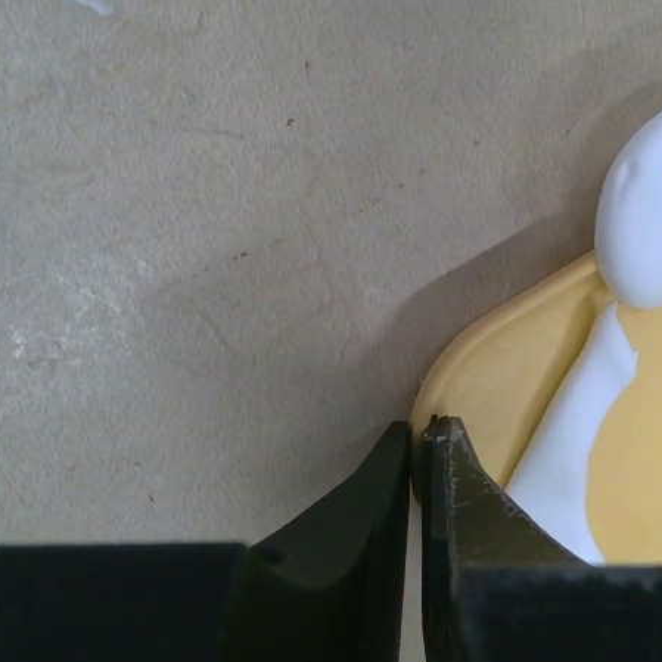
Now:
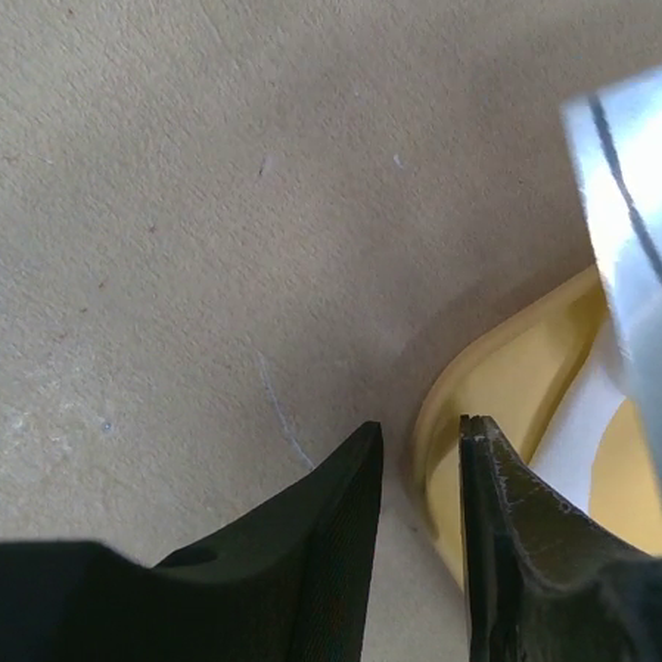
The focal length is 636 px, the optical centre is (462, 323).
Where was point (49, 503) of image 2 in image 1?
[303, 337]
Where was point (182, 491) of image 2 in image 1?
[402, 371]
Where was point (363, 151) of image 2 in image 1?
hidden
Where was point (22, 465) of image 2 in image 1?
[300, 294]
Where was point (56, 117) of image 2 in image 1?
[450, 29]
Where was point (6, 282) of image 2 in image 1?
[359, 139]
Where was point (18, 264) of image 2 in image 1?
[374, 129]
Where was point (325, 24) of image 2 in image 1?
[655, 41]
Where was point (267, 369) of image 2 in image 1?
[508, 293]
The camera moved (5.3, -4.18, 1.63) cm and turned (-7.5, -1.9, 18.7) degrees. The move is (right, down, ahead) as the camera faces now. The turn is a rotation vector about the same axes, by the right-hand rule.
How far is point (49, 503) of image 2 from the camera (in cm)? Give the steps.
Match in image 1: (303, 337)
Lens distortion: small
Corrected for the turn = (303, 337) rotated by (7.5, 1.9, -18.7) degrees = (324, 302)
Disparity in x = 324 − 49 = 275 px
Pixels from centre = 324 − 462 = -138 px
Depth = (focal length × move right − pixels from centre × move ahead) ÷ disparity = (636 × 5.3 − (-138) × 1.63) ÷ 275 = (3370.8 − (-224.94)) ÷ 275 = 3595.74 ÷ 275 = 13.1 cm
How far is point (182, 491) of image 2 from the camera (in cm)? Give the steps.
Match in image 1: (402, 371)
Lens distortion: small
Corrected for the turn = (402, 371) rotated by (7.5, 1.9, -18.7) degrees = (428, 302)
Disparity in x = 428 − 182 = 246 px
Pixels from centre = 428 − 462 = -34 px
Depth = (focal length × move right − pixels from centre × move ahead) ÷ disparity = (636 × 5.3 − (-34) × 1.63) ÷ 246 = (3370.8 − (-55.42)) ÷ 246 = 3426.22 ÷ 246 = 13.9 cm
